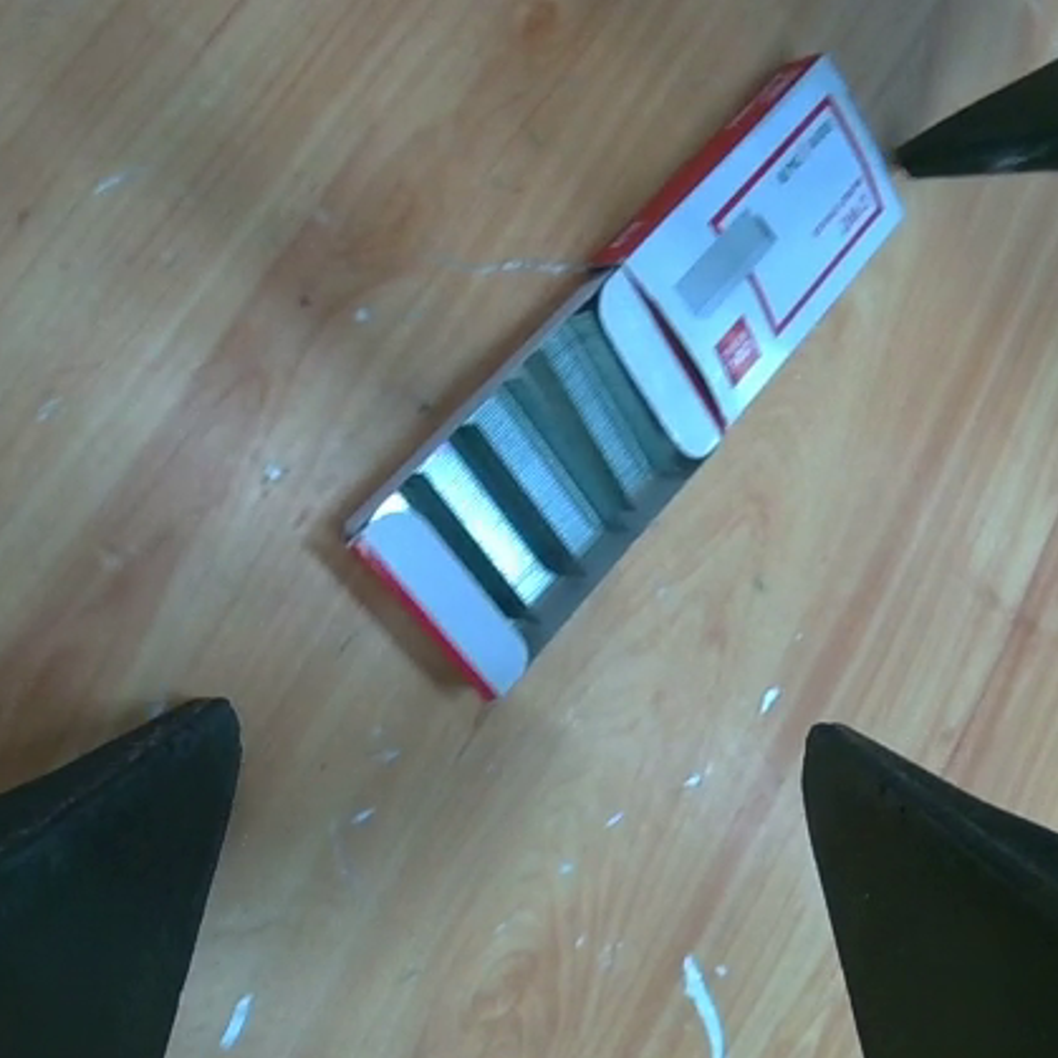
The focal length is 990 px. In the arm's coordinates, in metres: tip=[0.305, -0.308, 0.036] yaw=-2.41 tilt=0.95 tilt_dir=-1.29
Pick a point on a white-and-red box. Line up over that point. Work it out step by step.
White-and-red box: at (741, 253)
Where the gripper would land: (433, 707)
Offset right in the picture ≈ 0.055 m
Offset up in the picture ≈ 0.084 m
Picture right, in the arm's axes = (cos(yaw), sin(yaw)) = (cos(-2.41), sin(-2.41)) = (-0.744, -0.668)
Picture up, in the arm's axes = (-sin(yaw), cos(yaw)) = (0.668, -0.744)
Move = offset right × picture right + offset up × picture up = 0.055 × (-0.744, -0.668) + 0.084 × (0.668, -0.744) = (0.015, -0.099) m
New position = tip + move = (0.305, -0.308) + (0.015, -0.099) = (0.320, -0.407) m
Length of the move = √(0.015² + (-0.099)²) = 0.100 m
Lined up before moving (within 0.02 m)? 0.100 ≥ 0.02, so no
